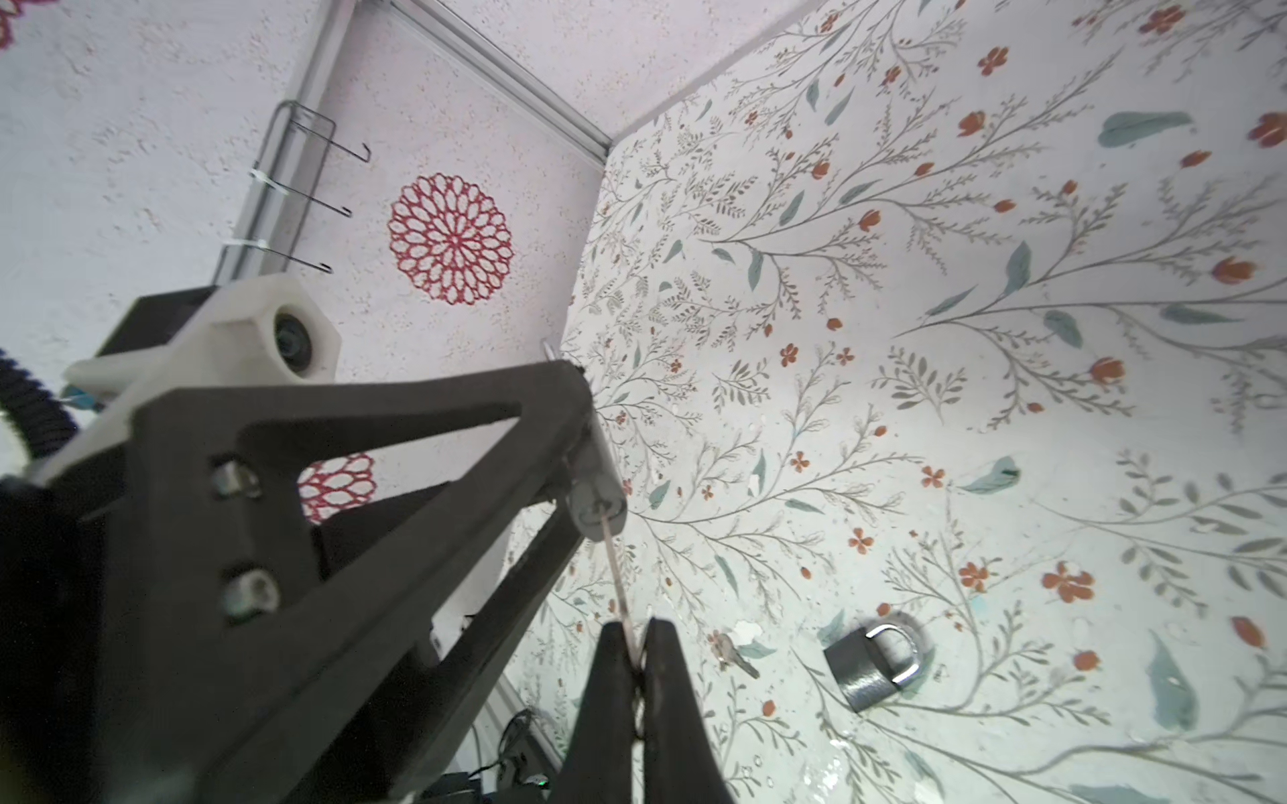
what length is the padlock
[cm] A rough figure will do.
5
